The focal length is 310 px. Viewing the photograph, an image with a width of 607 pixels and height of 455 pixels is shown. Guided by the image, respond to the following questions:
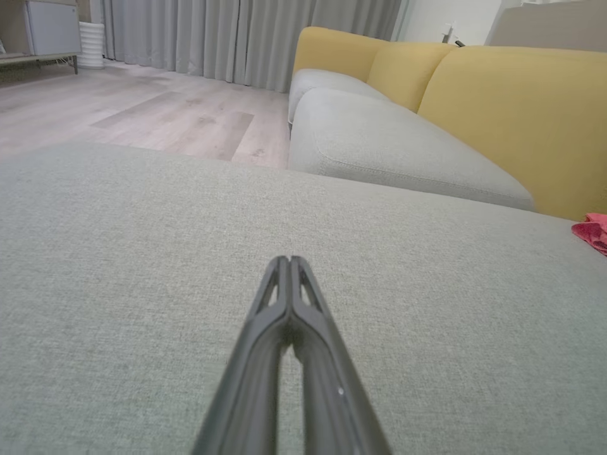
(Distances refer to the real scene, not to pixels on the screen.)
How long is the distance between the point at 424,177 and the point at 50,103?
201.9 centimetres

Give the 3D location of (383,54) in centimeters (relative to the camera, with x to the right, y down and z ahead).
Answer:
(58.5, -127.8, 232.9)

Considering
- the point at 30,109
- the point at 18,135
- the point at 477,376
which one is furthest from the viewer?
the point at 30,109

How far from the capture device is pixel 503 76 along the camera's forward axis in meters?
1.019

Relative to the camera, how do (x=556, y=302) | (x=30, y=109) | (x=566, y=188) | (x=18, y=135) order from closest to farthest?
(x=556, y=302) → (x=566, y=188) → (x=18, y=135) → (x=30, y=109)

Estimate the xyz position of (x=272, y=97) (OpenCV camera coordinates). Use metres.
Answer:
(-0.317, -1.309, 3.124)

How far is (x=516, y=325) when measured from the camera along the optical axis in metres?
0.233

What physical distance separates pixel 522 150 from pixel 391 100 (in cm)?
122.5

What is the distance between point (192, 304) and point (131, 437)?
7.8 centimetres

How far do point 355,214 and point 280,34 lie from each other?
11.596 ft

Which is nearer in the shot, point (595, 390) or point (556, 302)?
point (595, 390)

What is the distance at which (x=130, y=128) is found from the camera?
1.528 m

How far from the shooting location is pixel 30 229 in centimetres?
21.9

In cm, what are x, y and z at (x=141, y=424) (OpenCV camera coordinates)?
(-7.4, 9.0, 13.1)

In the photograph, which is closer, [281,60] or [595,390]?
[595,390]

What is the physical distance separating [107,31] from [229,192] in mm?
3966

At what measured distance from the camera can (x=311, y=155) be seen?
0.724m

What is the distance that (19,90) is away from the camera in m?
1.743

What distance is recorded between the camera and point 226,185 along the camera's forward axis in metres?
0.342

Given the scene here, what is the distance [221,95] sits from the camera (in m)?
2.680

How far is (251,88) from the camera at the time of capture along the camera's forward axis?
3.284 metres

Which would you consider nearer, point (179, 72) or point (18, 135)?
point (18, 135)

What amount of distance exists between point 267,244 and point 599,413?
24.8cm
